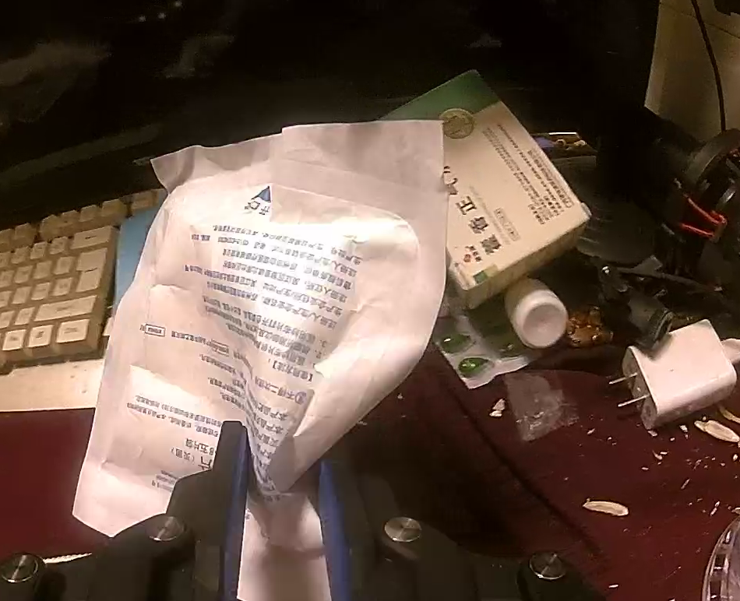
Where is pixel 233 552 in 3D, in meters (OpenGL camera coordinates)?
(-0.023, -0.046, -0.075)

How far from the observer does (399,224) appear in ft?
0.345

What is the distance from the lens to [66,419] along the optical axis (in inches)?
9.03

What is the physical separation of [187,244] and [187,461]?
6.7 centimetres

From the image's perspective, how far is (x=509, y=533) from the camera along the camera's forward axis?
0.567ft

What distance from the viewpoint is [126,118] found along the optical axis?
0.265 m

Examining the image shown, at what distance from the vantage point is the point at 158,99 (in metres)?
0.260

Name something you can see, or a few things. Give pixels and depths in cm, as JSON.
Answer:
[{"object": "white bottle", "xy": [536, 311], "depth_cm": 21.6}, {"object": "charger plug", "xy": [680, 372], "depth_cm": 19.4}, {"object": "dark monitor", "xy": [49, 47], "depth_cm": 21.3}, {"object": "white paper pouch", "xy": [282, 304], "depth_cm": 11.3}, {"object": "medicine box", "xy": [507, 209], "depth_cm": 21.4}]

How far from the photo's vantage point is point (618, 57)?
210mm

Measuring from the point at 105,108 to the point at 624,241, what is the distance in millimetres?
316

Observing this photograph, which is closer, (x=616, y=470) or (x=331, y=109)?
(x=616, y=470)

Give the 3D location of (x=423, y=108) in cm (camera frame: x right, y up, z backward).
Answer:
(3.0, 9.8, -23.3)

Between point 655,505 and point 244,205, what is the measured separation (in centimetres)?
20.5

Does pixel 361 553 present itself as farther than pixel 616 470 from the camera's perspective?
No

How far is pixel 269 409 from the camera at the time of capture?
0.109m

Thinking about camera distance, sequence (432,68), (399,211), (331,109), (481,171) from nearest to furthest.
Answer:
(399,211), (481,171), (432,68), (331,109)

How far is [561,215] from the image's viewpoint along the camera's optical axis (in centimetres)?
21.0

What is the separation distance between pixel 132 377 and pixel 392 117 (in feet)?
0.580
